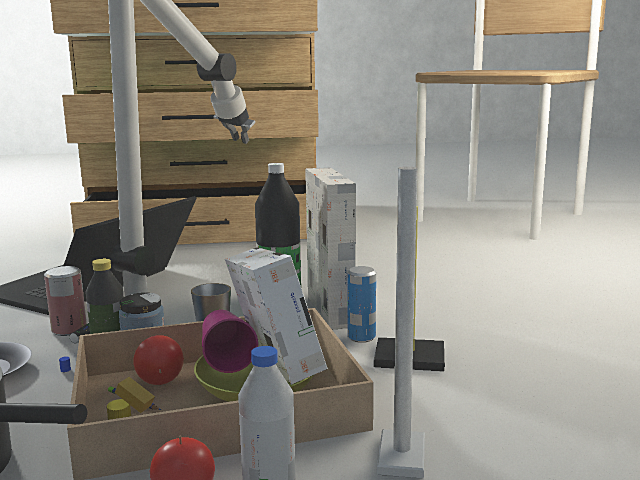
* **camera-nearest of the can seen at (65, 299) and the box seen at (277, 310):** box
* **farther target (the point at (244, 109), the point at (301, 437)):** point at (244, 109)
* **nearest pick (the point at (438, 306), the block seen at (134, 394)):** block seen at (134, 394)
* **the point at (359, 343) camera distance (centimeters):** 123.9
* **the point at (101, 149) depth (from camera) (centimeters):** 193.9
